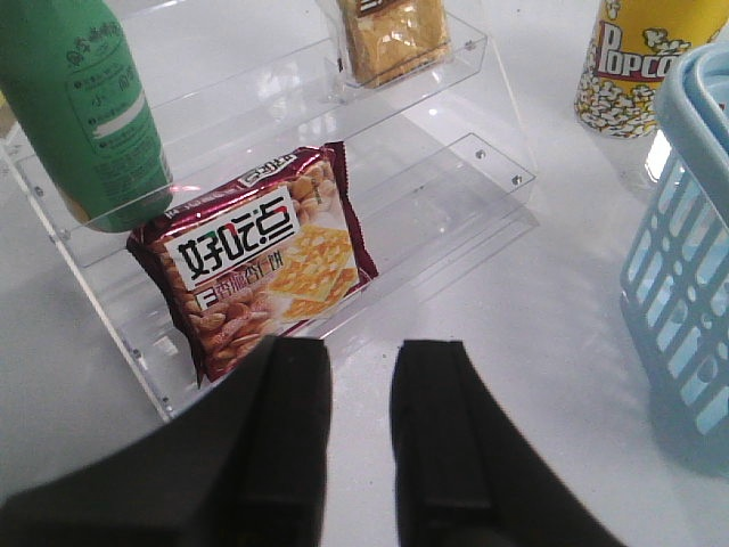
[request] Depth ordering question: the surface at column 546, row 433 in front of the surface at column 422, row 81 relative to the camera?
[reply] yes
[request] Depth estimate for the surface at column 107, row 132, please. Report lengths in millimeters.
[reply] 296 millimeters
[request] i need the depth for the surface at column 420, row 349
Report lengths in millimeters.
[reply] 109 millimeters
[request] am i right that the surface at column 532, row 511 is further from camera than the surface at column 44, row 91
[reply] no
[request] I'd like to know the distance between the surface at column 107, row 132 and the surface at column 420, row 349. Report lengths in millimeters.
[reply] 251 millimeters
